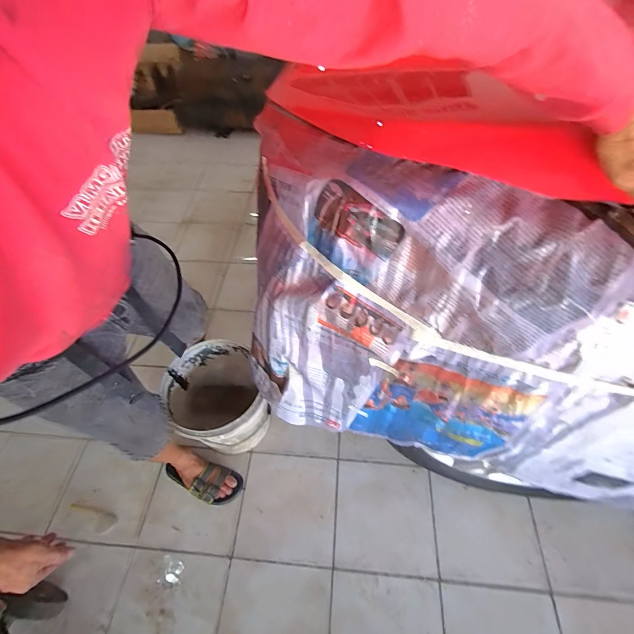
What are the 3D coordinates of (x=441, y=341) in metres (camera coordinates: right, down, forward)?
(0.191, 0.037, 0.518)

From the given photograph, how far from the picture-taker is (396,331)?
543 millimetres

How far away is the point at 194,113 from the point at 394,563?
2.627m

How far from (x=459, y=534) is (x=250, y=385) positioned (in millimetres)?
762

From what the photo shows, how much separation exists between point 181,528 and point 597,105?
1305mm

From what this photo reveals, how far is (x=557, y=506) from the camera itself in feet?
3.373

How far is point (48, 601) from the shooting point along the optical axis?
877 mm

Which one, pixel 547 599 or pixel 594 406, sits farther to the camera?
pixel 547 599

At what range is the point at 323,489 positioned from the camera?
3.574 ft

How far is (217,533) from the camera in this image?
40.75 inches

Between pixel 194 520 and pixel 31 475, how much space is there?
0.580 meters

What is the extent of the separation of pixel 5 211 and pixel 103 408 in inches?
20.53

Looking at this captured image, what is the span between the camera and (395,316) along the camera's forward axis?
1.765 feet

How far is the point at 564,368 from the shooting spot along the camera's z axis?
1.489ft

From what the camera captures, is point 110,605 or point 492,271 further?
point 110,605

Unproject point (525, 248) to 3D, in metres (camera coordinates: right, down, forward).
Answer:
(0.253, -0.084, 0.411)

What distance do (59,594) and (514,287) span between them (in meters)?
1.318

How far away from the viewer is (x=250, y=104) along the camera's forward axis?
2084 mm

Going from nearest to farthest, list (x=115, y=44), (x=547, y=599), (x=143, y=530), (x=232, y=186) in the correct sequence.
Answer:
(x=115, y=44) < (x=547, y=599) < (x=143, y=530) < (x=232, y=186)

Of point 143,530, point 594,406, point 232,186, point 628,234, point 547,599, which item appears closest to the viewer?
point 628,234

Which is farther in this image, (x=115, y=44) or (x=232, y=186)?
(x=232, y=186)

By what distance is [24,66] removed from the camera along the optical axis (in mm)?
170

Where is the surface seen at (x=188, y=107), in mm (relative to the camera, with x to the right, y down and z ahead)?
(-846, -1374, 2224)
